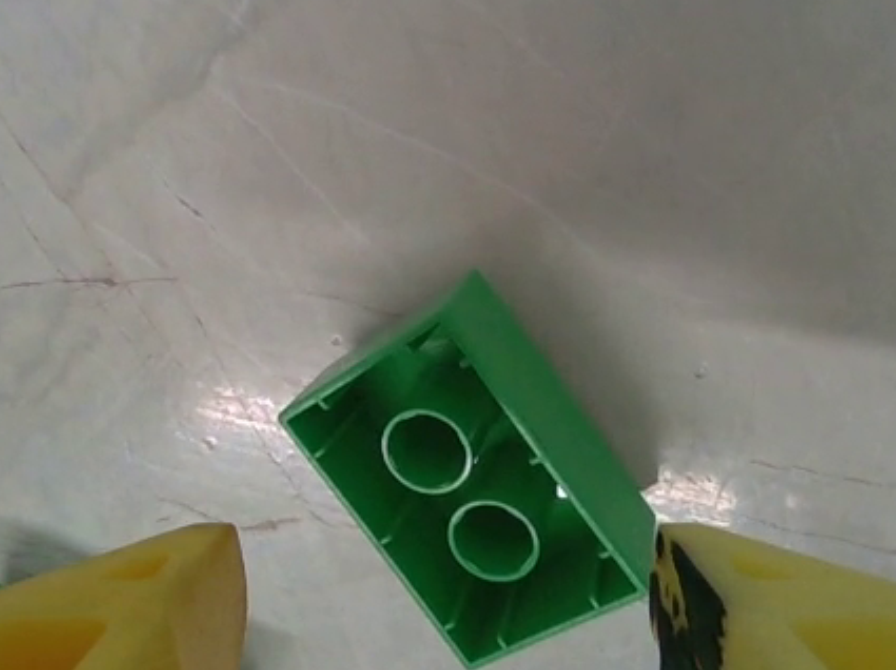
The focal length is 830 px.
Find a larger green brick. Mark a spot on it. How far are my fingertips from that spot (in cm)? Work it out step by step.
Where the fingertips would meet: at (446, 568), depth: about 9.3 cm
Larger green brick: at (450, 437), depth: about 12.0 cm
Forward = object depth - fingertip depth = 12.0 - 9.3 = 2.7 cm
Right of the fingertips: about 0.1 cm
Down from the fingertips: about -0.9 cm
Straight-line distance = sqrt(forward^2 + right^2 + down^2) = sqrt(2.7^2 + 0.1^2 + (-0.9)^2) = 2.8 cm
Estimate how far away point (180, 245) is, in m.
0.144
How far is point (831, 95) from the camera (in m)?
0.109
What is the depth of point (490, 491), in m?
0.115
